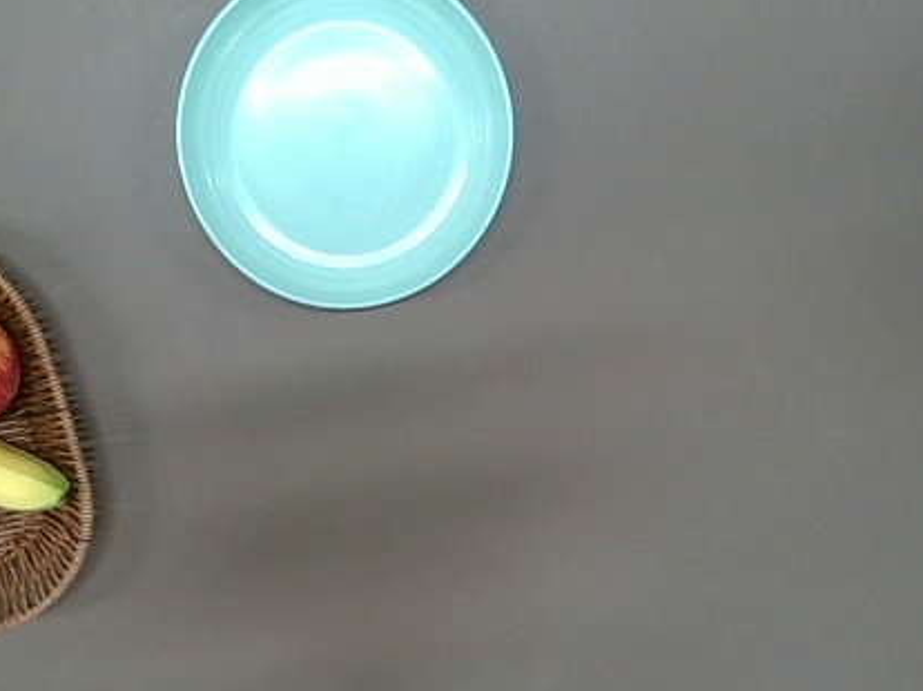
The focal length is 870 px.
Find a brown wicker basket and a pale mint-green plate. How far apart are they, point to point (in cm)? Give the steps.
Brown wicker basket: pixel (21, 560), depth ≈ 58.8 cm
Pale mint-green plate: pixel (342, 105), depth ≈ 51.7 cm
Gap across the image ≈ 35.8 cm
Depth gap = 58.8 - 51.7 = 7.1 cm
Total distance = √(gap across the image² + depth gap²) = √(35.8² + 7.1²) = 36.5 cm
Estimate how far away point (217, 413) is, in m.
0.57
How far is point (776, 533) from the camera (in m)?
0.61
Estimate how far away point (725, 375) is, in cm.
57.3
